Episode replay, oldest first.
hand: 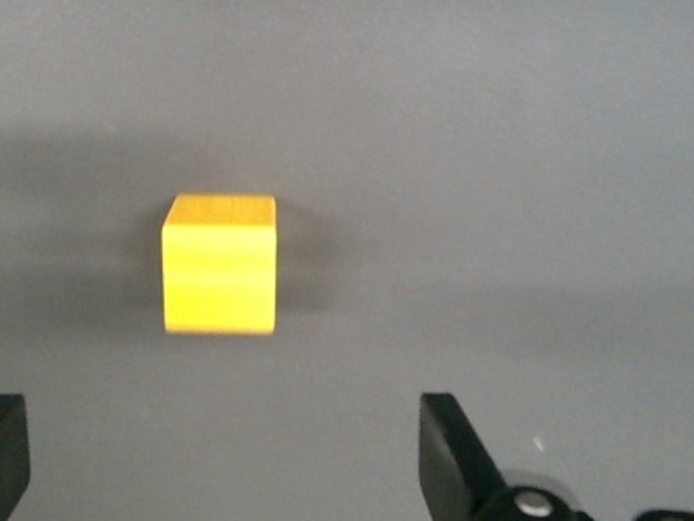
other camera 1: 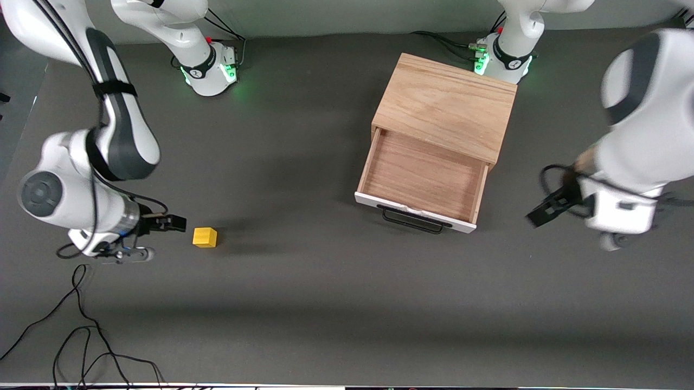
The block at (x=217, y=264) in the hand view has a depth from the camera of 28.8 centimetres.
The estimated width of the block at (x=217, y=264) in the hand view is 5.0 centimetres.
